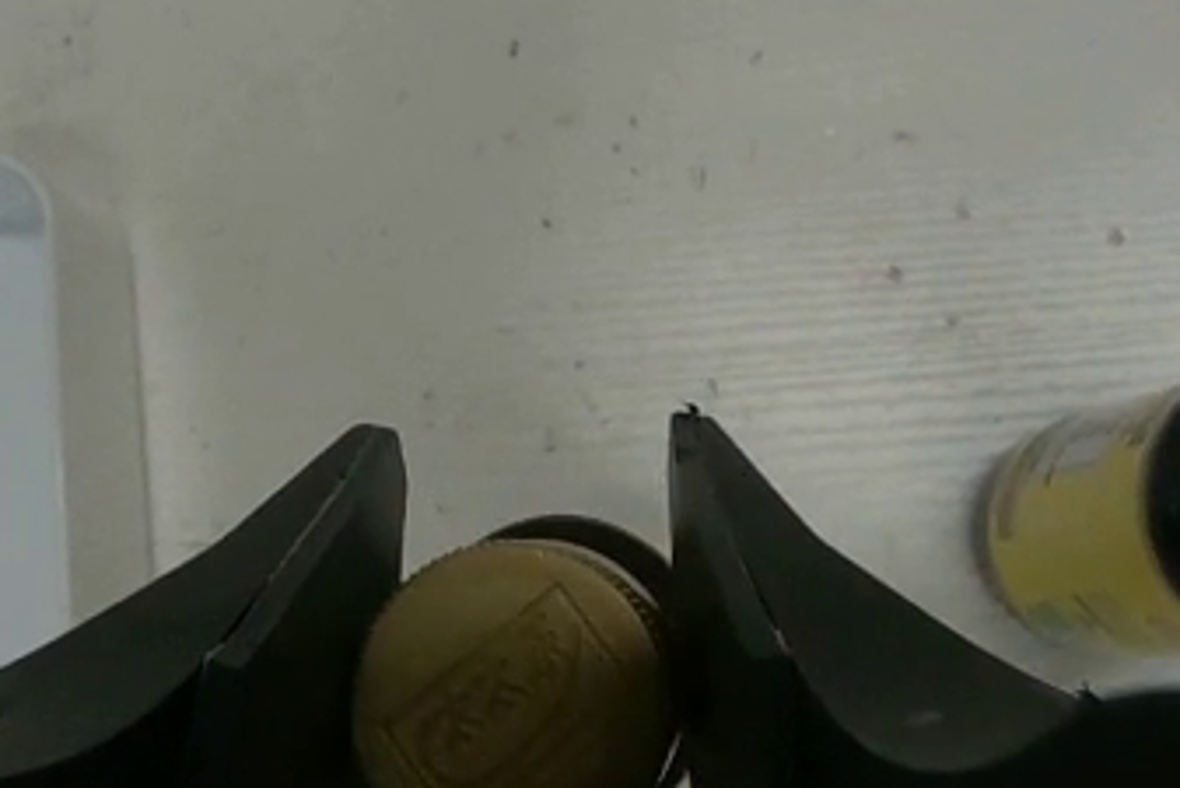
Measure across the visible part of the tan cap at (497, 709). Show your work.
Physical span ≈ 2.5 cm
Edges: (355, 709), (674, 709)
Span in pixels = 674 − 355 = 319 px
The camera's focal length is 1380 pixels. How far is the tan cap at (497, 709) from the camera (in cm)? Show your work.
Distance from the camera = focal length × physical span ÷ span in pixels = 1380 × 2.5 ÷ 319 = 10.8 cm
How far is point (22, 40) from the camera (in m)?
0.314
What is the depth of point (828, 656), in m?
0.083
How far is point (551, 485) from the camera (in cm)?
28.0
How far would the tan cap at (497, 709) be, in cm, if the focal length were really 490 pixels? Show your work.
Distance from the camera = focal length × physical span ÷ span in pixels = 490 × 2.5 ÷ 319 = 3.8 cm
